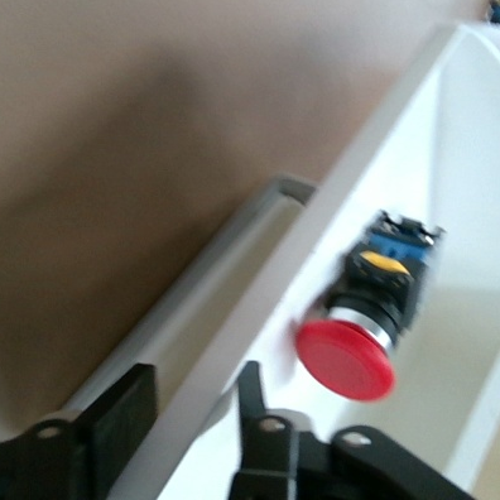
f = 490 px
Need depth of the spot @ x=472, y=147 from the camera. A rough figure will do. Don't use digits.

twenty-seven centimetres

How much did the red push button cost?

I can't tell its price from the photo.

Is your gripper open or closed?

Open

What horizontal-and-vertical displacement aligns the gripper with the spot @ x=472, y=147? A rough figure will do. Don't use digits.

right: fifteen centimetres, up: eight centimetres

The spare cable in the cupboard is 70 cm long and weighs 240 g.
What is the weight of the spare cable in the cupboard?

It weighs 240 g.

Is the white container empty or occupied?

Occupied

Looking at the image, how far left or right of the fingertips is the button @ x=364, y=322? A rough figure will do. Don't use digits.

right: six centimetres

